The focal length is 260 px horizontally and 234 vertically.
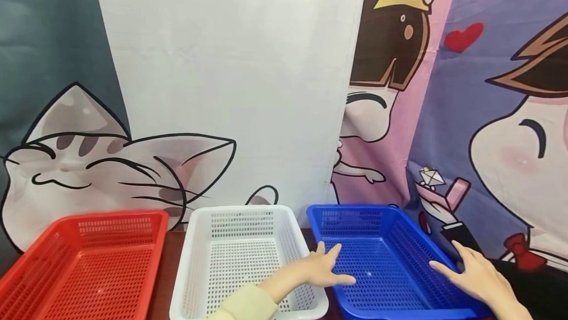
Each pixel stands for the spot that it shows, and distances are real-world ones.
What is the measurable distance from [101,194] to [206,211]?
279 mm

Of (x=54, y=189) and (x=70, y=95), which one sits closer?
(x=70, y=95)

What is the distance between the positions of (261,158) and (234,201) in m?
0.164

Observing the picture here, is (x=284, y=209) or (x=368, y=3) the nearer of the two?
(x=368, y=3)

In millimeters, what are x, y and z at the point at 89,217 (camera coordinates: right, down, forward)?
(-486, 160, 610)

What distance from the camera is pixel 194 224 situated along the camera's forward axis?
61.2cm

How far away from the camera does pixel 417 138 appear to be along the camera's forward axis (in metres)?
0.691

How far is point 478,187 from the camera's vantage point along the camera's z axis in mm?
582

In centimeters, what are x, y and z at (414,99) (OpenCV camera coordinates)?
(31.4, -16.1, 67.2)

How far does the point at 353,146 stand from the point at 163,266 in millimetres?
581

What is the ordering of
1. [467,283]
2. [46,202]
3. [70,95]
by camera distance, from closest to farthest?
[467,283], [70,95], [46,202]

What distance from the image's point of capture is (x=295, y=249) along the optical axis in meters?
0.607

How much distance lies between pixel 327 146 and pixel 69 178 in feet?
2.104

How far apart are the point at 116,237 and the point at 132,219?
6.7 cm

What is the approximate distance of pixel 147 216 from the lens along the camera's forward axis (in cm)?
63.4

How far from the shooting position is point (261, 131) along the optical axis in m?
0.627

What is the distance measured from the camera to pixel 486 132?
1.841ft

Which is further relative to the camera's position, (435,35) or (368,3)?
(435,35)

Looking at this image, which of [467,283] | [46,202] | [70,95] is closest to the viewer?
[467,283]

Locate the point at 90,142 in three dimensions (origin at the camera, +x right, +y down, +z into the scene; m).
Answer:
(-0.451, -0.044, 0.573)

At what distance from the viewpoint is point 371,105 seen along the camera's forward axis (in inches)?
24.46

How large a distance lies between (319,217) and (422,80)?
451mm

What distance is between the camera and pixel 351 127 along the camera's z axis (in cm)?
67.7
